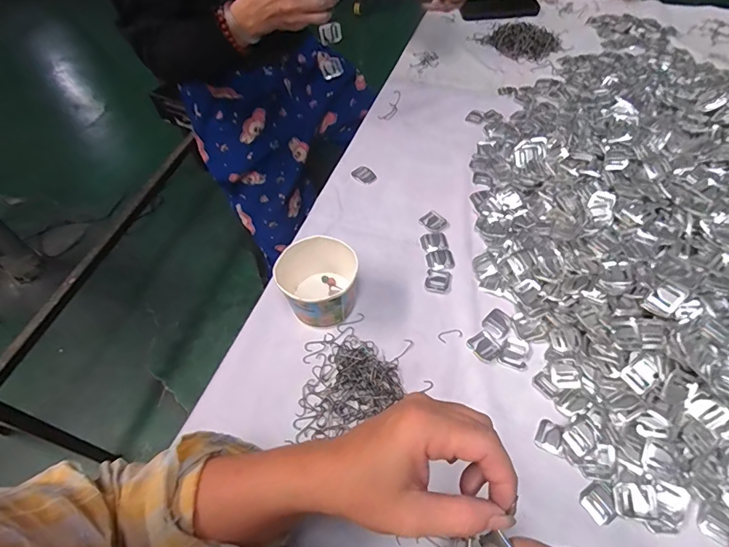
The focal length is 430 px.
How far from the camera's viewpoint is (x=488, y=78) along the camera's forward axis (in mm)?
828

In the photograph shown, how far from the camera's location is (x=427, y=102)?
31.34 inches

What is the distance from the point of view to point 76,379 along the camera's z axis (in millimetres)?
1380

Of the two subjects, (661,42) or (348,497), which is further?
(661,42)

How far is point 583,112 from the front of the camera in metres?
0.706

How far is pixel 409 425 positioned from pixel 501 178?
1.666ft

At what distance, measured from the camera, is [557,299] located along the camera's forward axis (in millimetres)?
506

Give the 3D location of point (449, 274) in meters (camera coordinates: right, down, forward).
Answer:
(0.112, 0.001, 0.561)

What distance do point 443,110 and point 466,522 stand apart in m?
0.702

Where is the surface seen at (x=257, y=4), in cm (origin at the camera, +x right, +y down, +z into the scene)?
(-15.2, -38.3, 61.7)

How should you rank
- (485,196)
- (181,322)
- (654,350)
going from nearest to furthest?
(654,350) → (485,196) → (181,322)

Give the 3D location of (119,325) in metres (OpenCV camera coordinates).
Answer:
(-0.826, 0.175, 1.474)

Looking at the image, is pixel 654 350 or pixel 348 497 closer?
pixel 348 497

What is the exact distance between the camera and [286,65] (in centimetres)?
86.8

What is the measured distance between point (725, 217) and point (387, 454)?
21.76 inches

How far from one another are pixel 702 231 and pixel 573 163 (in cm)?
18.7

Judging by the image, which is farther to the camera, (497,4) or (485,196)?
(497,4)

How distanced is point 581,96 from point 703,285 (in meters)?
0.433

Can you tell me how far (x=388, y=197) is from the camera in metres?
0.653

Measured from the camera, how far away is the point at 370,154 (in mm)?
711

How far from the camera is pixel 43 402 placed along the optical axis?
135.4 centimetres

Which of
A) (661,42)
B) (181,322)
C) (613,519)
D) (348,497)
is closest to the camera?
(348,497)

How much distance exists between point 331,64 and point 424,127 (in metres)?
0.189
